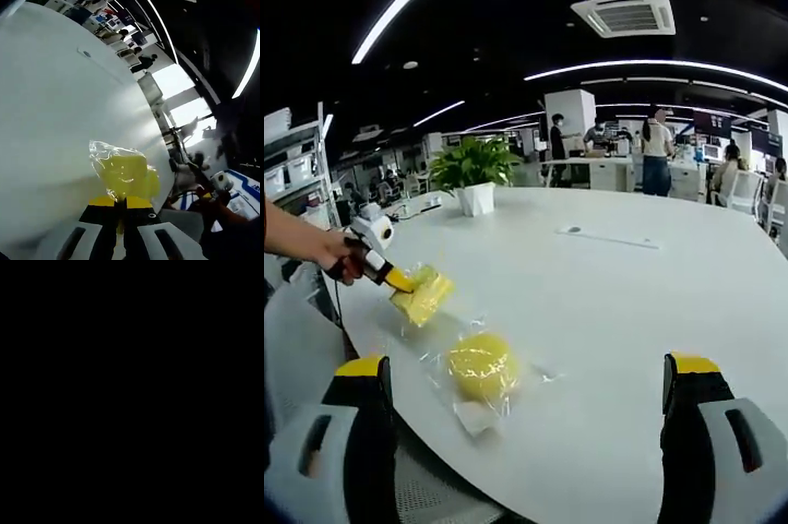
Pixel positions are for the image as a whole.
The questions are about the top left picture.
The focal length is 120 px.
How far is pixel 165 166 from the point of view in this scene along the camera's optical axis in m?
0.611

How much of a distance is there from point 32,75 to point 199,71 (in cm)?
448.5

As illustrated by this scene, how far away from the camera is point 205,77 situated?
3.001 meters

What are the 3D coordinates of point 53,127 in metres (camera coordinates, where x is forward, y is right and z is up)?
(0.138, -0.108, 0.006)

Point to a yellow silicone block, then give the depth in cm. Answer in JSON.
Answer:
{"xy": [128, 173], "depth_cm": 11.2}

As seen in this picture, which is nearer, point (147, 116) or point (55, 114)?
point (55, 114)

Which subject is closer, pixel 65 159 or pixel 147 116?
pixel 65 159

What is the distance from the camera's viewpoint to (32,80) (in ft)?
0.395

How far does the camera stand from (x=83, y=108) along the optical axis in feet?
0.693

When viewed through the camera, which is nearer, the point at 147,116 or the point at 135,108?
the point at 135,108

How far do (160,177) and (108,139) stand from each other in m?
0.328

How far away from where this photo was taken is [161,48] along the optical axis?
4.747m

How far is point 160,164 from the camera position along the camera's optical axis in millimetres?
527

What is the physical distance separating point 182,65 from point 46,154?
5.673 meters

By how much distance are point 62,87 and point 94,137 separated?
0.119 m

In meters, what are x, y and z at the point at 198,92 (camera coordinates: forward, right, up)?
(3.971, 2.854, 1.584)

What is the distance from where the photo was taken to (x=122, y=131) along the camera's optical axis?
1.043 feet

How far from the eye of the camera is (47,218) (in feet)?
0.237
